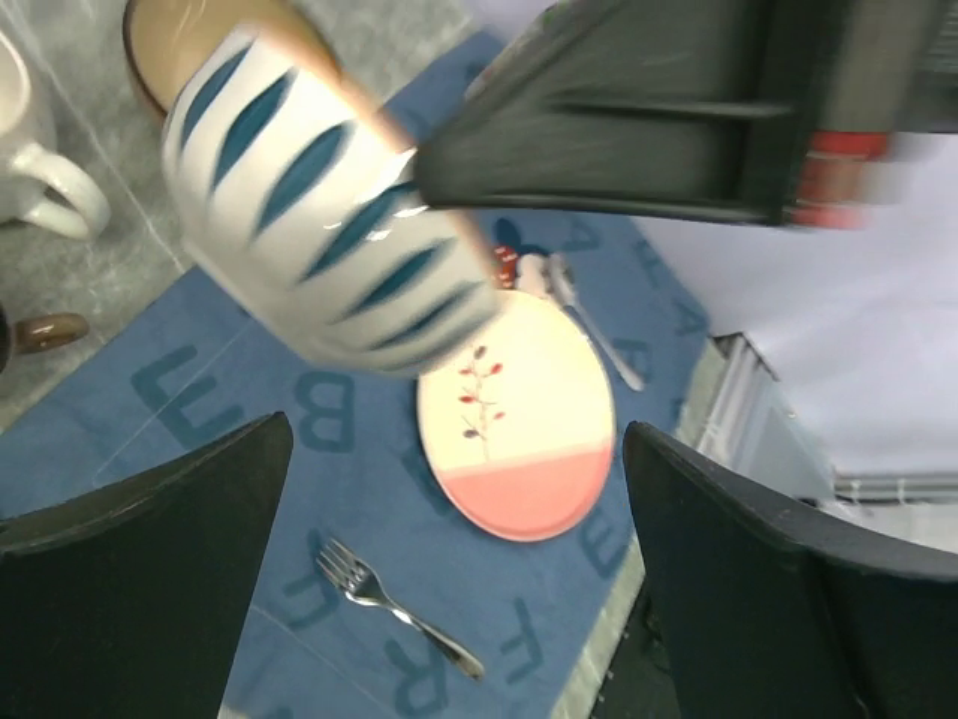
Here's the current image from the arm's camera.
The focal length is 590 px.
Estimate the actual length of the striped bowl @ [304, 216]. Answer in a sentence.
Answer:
The longest visible dimension of the striped bowl @ [304, 216] is 0.096 metres.
